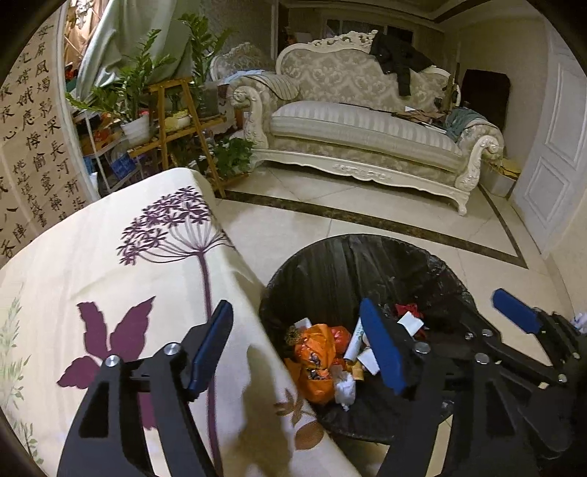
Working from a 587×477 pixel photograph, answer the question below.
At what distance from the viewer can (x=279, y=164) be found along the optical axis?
163.0cm

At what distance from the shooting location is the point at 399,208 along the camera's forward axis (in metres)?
1.301

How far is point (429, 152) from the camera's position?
1091 mm

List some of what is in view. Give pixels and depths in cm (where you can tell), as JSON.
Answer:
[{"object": "wooden plant stand", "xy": [176, 121], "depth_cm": 86.4}, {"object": "orange wrapper", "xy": [316, 352], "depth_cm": 21.8}, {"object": "white door", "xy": [554, 147]}, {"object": "cream sofa", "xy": [360, 128], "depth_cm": 114.0}]

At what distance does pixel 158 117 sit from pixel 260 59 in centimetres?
308.8

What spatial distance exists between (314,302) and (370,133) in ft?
3.897

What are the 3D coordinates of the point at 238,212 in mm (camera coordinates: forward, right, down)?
(1226, -325, -188)

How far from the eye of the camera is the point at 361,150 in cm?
125.4

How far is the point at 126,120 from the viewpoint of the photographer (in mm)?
752

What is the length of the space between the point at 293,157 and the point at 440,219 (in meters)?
1.060

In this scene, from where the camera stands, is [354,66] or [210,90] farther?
[354,66]

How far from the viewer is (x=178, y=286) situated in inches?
6.00

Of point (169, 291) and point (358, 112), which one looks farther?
point (358, 112)

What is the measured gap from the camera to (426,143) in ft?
3.496

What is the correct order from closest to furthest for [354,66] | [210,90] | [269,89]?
[210,90]
[269,89]
[354,66]

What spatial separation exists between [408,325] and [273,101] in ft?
4.768

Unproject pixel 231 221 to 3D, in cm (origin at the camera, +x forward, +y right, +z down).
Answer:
(117.5, -34.8, -13.5)

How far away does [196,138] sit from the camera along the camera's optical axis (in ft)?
3.449
